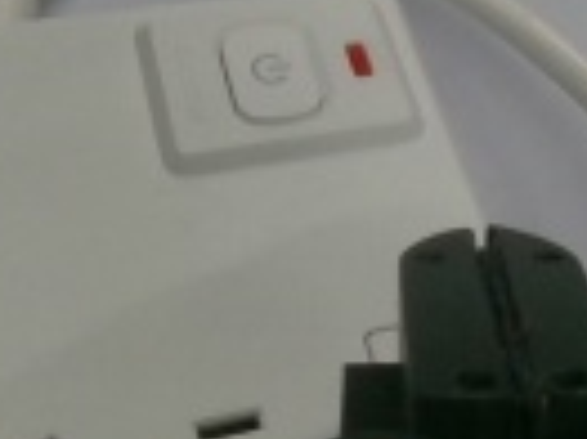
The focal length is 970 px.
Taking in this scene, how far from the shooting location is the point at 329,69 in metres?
0.147

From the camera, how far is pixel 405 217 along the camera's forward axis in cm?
13.7

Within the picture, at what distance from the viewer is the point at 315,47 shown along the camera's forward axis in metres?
0.149

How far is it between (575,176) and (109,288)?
0.088 m

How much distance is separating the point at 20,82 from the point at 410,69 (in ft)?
0.189

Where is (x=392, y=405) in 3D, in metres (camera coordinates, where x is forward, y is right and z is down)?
(0.087, 0.009, 0.017)

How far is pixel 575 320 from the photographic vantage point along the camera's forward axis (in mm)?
86

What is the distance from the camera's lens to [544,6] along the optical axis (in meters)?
0.194

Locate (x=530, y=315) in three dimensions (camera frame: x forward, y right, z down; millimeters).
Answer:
(87, 22, 9)

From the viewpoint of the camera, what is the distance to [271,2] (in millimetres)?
154

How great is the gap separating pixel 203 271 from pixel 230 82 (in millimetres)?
30

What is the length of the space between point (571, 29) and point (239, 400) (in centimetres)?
11.1

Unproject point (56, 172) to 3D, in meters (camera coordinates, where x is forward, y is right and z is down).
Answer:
(0.136, -0.032, -0.006)

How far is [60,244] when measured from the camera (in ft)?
0.427

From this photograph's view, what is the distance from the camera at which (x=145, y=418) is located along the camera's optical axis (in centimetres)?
11.9

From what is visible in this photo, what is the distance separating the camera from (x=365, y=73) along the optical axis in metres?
0.147
